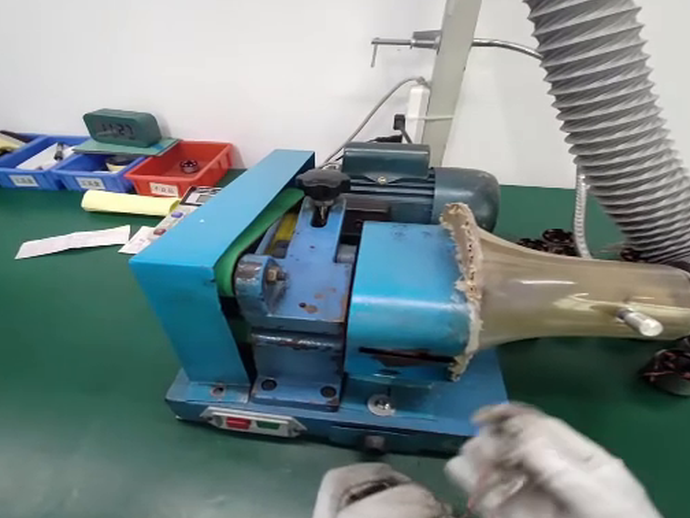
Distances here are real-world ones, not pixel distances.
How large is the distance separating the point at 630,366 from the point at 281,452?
38.6cm

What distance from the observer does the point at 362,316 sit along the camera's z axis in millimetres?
271

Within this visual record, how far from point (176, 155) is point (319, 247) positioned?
0.646m

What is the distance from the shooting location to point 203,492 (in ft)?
1.132

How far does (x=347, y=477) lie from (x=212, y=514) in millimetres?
212

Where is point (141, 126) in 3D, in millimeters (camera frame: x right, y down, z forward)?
(-394, -338, 767)

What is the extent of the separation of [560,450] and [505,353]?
1.023 feet

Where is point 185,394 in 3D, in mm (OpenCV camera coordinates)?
(-132, 147, 354)

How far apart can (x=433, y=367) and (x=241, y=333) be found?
5.47 inches

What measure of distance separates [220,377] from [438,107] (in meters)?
0.554

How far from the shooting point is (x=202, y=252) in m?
0.247

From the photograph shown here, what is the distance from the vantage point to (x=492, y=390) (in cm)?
37.3

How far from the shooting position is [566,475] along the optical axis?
7.89 inches

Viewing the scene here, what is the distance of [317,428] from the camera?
359mm

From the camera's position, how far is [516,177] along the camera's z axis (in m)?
0.914

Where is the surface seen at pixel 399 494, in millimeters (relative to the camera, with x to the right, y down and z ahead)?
(21, 125, 186)

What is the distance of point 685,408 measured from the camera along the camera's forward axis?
452 millimetres

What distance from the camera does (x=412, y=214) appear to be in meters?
0.467
